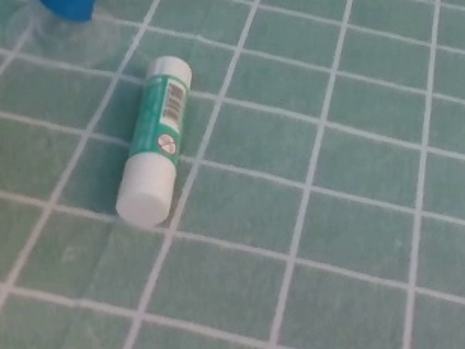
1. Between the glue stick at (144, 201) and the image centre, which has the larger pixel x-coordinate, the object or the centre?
The centre.
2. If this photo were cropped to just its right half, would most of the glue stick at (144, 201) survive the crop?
No.
